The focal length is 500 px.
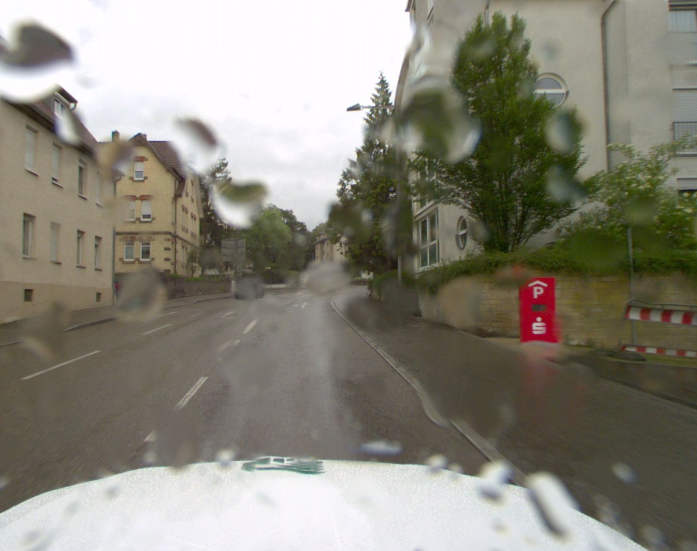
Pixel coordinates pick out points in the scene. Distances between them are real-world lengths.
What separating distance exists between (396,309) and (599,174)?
9195 millimetres

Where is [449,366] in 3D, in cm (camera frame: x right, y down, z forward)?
(149, 141, 820)

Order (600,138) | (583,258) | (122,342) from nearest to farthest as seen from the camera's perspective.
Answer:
(122,342) → (583,258) → (600,138)

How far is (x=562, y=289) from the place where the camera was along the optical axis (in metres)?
12.3

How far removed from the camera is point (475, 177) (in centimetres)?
1482

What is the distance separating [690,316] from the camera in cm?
1042

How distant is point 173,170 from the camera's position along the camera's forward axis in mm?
36044

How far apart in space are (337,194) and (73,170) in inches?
587

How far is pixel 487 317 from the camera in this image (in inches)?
509

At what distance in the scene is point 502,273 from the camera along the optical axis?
41.3 ft

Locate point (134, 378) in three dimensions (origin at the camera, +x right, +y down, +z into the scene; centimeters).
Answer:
(-329, 155, 727)

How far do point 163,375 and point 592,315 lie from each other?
962 cm

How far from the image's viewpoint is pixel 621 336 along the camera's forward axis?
40.4 feet

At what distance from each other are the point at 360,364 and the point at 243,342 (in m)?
3.72

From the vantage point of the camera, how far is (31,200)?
52.6 feet

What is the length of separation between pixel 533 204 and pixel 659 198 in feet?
9.55

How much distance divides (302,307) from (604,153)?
1317 cm

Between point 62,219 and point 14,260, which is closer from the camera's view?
point 14,260

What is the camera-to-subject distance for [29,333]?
12.9m

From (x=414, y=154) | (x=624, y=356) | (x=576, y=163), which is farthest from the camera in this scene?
(x=414, y=154)

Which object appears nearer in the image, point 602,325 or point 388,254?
point 602,325

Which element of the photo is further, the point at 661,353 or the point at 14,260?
the point at 14,260

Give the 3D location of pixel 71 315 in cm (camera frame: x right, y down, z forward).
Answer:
(-1057, 150, 1775)
